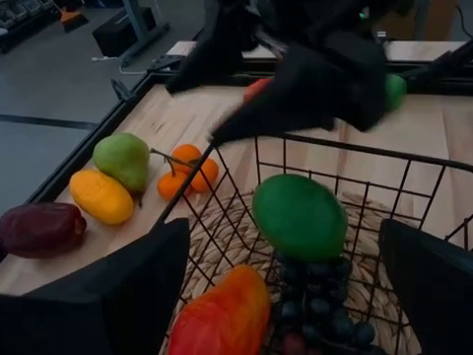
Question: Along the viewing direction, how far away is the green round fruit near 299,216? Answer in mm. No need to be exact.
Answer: 225 mm

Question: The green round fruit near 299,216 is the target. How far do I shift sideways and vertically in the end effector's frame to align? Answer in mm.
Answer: right by 16 mm and down by 45 mm

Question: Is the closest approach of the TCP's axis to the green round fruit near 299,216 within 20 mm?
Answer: nope

